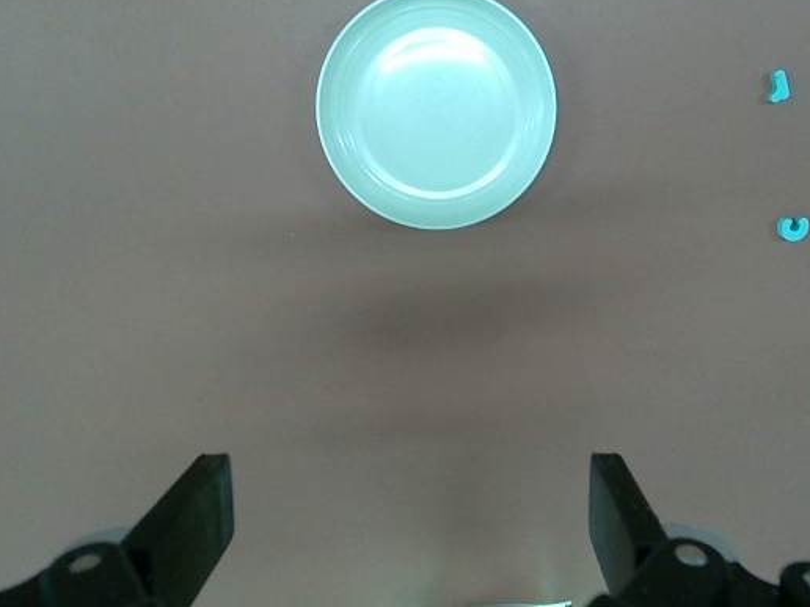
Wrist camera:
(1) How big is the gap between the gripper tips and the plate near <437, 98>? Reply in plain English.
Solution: From the end effector fingertips to the plate near <437, 98> it is 394 mm.
